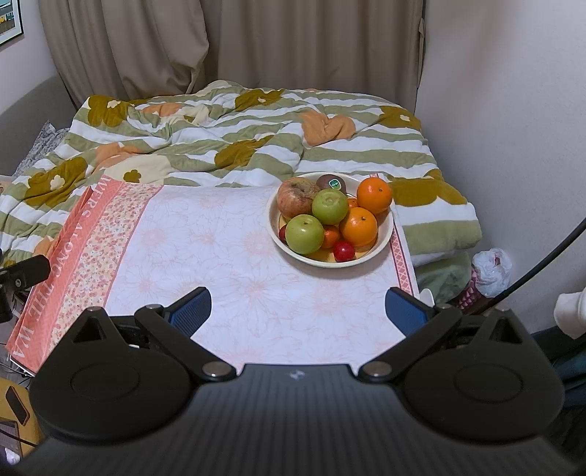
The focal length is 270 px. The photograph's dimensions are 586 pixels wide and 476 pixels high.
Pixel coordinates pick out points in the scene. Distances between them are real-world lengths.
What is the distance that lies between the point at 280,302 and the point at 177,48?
1354 mm

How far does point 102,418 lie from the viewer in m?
0.032

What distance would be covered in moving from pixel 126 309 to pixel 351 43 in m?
1.475

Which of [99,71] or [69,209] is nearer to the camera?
[69,209]

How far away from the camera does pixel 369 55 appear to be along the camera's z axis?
124.7 centimetres

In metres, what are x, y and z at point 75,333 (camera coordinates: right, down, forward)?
(-0.071, 0.035, 0.061)

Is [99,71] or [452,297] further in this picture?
[99,71]

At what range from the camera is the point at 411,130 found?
987 millimetres

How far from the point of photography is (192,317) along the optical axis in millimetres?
106

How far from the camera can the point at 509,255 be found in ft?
2.145

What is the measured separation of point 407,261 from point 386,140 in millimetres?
683

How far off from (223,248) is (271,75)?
1.282 m

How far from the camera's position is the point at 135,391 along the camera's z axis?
42 millimetres

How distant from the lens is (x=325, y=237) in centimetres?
39.1

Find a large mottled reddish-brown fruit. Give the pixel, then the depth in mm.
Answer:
(297, 198), 400 mm

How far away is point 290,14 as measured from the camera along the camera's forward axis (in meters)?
1.069

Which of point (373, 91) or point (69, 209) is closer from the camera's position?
point (69, 209)

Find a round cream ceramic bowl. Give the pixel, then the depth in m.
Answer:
(385, 234), 0.401 m

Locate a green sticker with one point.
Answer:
[332, 182]

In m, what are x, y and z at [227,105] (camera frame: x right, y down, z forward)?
(-0.310, -0.542, 1.129)
